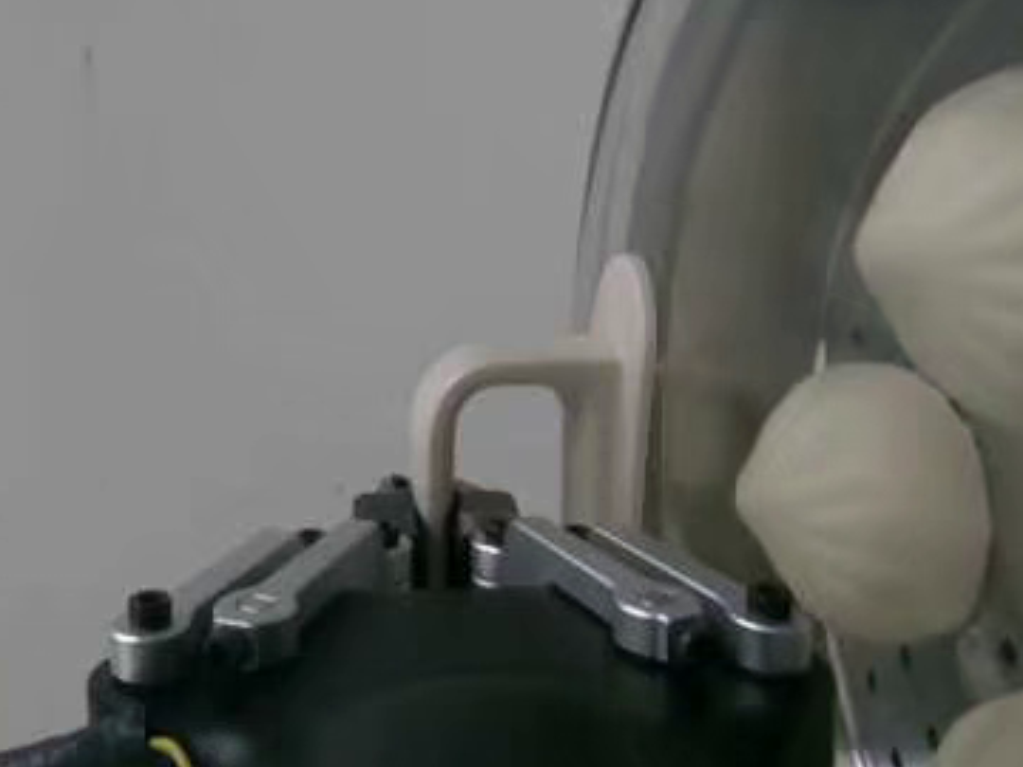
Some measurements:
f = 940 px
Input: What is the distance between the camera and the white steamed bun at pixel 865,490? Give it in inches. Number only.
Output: 9.6
